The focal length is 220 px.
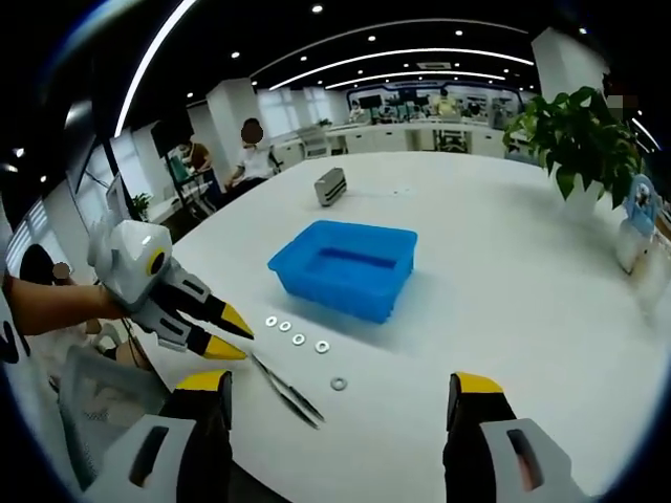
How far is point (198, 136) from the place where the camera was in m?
3.042

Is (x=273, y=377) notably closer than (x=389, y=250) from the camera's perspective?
Yes

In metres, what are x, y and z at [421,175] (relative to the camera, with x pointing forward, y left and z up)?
(0.617, -0.261, 0.281)

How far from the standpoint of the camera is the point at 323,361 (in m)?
0.222

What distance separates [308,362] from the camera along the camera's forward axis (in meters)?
0.224

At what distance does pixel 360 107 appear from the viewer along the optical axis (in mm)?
4058

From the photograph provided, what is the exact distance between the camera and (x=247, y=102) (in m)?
2.788

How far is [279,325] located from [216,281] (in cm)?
20.4

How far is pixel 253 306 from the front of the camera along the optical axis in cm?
31.1

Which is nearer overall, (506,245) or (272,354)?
(272,354)

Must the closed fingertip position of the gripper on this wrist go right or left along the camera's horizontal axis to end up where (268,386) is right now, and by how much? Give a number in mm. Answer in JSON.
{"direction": "left", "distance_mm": 79}

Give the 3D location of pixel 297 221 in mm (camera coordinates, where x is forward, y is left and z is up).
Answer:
(510, 98, 103)

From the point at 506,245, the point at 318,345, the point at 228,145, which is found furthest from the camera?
the point at 228,145

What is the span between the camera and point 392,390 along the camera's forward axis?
0.181 metres

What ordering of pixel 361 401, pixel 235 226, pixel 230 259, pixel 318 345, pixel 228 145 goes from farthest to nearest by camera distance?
1. pixel 228 145
2. pixel 235 226
3. pixel 230 259
4. pixel 318 345
5. pixel 361 401

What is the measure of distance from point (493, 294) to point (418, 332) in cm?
11.8

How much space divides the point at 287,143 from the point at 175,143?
190.6 cm

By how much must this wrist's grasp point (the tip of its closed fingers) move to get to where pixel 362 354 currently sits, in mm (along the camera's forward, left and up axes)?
(94, -21, -33)

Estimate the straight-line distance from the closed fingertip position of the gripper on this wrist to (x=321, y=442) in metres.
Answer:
0.101

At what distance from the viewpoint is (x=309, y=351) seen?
23.4cm

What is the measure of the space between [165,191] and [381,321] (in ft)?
11.167

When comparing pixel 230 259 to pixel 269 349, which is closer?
pixel 269 349

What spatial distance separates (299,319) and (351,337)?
0.250 feet

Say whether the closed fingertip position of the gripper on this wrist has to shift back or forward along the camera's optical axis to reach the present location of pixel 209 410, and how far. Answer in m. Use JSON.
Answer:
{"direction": "back", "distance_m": 0.064}

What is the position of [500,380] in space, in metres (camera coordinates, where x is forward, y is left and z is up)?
(0.152, -0.159, -0.114)

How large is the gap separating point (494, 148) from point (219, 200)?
10.283 ft

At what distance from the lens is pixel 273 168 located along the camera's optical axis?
7.266 feet
